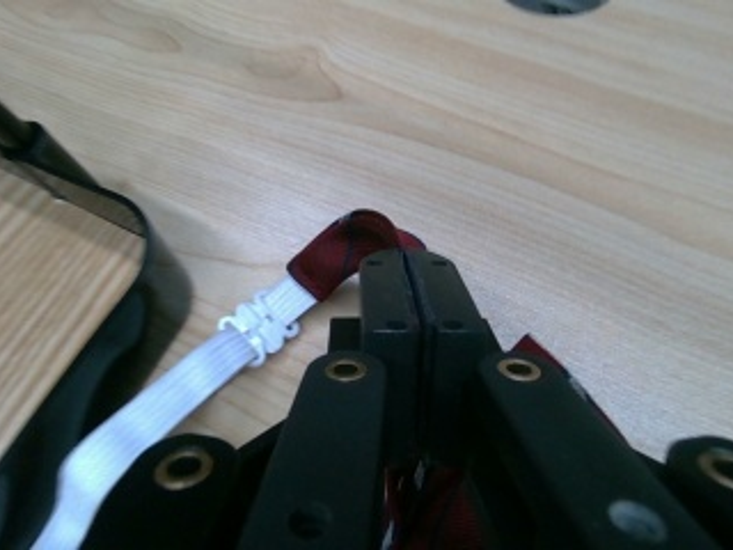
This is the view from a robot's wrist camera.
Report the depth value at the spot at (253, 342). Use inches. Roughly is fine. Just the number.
5
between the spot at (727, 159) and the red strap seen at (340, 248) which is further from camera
spot at (727, 159)
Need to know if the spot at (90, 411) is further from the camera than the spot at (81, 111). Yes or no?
No
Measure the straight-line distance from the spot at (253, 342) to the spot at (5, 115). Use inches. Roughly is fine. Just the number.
3
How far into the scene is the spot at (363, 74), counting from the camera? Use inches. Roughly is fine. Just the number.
7
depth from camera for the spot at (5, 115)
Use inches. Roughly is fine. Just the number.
5
